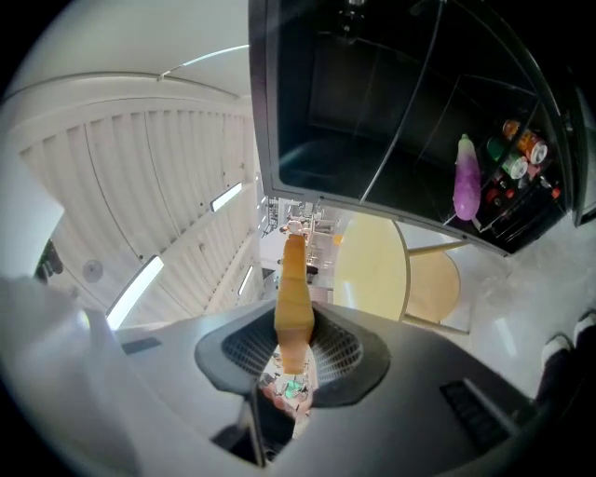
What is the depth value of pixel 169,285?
Around 1.70 m.
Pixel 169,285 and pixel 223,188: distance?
Around 2.21 m.
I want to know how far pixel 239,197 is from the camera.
Around 3.79 m.
